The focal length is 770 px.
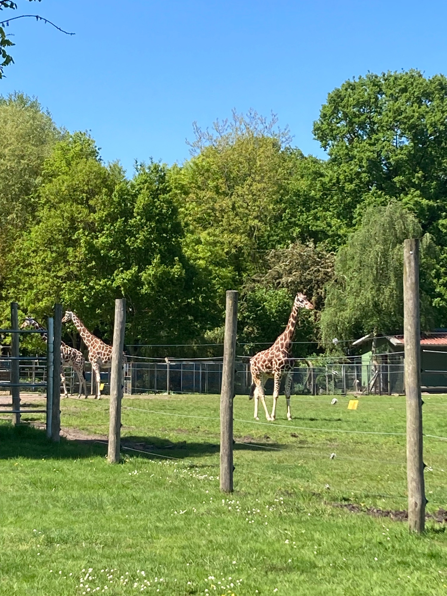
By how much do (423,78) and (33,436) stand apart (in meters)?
40.8

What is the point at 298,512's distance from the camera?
26.1 feet

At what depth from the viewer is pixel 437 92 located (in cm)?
4731

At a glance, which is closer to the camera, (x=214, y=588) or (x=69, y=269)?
(x=214, y=588)

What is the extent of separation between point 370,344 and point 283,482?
35.6 m

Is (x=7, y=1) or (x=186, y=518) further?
(x=7, y=1)

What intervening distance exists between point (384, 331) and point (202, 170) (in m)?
19.7

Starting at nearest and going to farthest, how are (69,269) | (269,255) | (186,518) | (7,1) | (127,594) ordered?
1. (127,594)
2. (186,518)
3. (7,1)
4. (69,269)
5. (269,255)

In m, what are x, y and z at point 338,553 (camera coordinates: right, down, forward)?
(0.94, 2.09, 6.29)

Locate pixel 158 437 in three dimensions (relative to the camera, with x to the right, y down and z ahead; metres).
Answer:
(-1.30, 2.80, 15.36)

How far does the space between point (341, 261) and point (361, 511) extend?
3651 centimetres

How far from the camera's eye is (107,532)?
7.00 metres

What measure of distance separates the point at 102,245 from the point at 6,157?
10859 mm

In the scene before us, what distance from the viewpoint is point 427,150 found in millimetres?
47031

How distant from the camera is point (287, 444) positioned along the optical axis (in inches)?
579

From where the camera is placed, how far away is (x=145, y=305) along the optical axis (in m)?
40.3

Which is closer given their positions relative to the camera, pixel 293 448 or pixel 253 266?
pixel 293 448

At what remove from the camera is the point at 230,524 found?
7.36 m

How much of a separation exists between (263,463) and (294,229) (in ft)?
134

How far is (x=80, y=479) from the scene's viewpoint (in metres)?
9.70

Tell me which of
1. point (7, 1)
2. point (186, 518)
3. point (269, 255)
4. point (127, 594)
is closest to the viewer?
point (127, 594)

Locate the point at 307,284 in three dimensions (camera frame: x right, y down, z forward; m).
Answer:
(5.26, -0.85, 48.09)

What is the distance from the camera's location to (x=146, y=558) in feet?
20.2
